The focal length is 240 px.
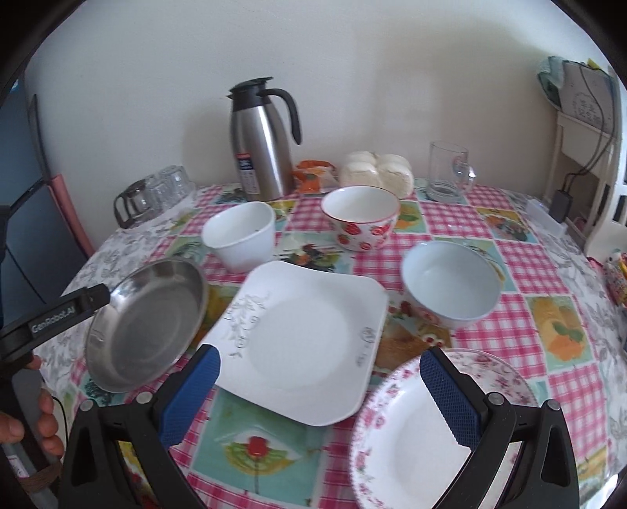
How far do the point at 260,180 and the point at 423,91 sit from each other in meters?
0.448

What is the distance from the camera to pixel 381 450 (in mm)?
155

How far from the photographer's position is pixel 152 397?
6.1 centimetres

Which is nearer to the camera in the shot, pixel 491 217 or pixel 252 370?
pixel 252 370

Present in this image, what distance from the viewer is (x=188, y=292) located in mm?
325

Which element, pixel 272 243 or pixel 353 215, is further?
pixel 353 215

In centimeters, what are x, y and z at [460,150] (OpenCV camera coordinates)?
(30.0, -26.4, 39.1)

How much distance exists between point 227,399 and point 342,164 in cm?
47.2

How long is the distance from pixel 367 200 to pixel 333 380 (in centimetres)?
28.0

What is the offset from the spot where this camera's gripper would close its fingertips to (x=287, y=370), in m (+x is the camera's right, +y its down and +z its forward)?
(-0.032, 0.056, 0.094)

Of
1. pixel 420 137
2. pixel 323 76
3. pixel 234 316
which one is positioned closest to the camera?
pixel 234 316

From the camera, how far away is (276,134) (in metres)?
0.434

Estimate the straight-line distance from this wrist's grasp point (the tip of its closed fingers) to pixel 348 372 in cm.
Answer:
9.6

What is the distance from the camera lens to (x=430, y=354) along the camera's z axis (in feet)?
0.303

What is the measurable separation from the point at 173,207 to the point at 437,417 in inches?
27.74

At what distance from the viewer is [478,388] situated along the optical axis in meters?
0.065

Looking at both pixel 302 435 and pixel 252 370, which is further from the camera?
pixel 252 370

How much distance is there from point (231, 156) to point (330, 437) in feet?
2.322

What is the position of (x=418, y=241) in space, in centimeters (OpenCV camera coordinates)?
(15.7, -5.4, 35.1)

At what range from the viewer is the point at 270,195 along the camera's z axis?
1.657ft

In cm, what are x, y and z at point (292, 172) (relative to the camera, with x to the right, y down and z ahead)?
(-5.9, -24.1, 52.2)

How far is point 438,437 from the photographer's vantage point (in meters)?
0.155

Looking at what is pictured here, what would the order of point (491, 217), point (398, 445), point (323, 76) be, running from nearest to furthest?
point (398, 445) < point (491, 217) < point (323, 76)

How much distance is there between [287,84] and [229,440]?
68.6 cm

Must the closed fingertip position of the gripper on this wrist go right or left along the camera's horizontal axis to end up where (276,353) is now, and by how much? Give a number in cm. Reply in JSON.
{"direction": "left", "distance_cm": 4.4}

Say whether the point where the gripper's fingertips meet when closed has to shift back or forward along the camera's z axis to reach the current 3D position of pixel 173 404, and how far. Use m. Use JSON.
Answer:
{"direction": "back", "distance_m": 0.068}

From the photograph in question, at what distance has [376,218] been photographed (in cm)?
36.8
